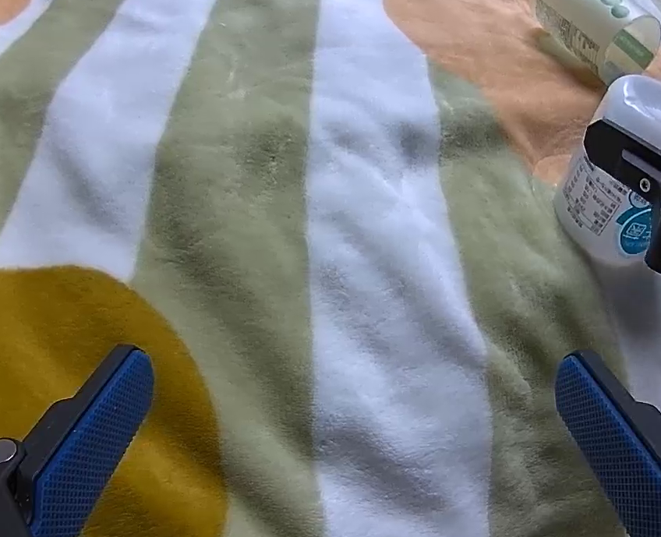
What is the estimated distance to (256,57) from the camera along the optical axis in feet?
0.841

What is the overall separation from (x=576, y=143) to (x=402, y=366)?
0.575 ft

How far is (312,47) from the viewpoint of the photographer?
265mm

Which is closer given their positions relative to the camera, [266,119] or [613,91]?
[613,91]

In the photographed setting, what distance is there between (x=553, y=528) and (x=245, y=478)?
127mm

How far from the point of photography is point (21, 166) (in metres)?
0.201

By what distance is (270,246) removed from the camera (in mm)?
196

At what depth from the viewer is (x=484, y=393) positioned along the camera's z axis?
17.8 centimetres

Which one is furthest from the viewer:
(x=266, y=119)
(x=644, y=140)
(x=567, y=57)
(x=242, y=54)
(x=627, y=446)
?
(x=567, y=57)

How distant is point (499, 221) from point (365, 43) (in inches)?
5.61

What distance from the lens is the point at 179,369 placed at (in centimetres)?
17.0

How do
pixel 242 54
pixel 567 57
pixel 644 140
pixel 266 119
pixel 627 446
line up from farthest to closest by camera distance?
pixel 567 57, pixel 242 54, pixel 266 119, pixel 644 140, pixel 627 446

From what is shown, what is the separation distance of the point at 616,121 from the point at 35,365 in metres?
0.253

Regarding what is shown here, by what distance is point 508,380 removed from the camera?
7.11 inches

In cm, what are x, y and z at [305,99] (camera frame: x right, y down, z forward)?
(-1.3, -8.8, 24.0)

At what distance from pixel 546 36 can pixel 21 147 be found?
35.8 cm

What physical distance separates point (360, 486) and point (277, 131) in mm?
163

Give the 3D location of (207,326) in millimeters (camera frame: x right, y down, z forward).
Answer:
(-47, 23, 179)

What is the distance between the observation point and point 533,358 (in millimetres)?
185

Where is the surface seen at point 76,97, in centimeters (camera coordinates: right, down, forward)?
(-14.0, -8.9, 22.4)

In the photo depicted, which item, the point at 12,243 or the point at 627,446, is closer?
the point at 627,446

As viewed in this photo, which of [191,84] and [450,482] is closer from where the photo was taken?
[450,482]

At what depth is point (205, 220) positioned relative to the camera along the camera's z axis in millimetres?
199
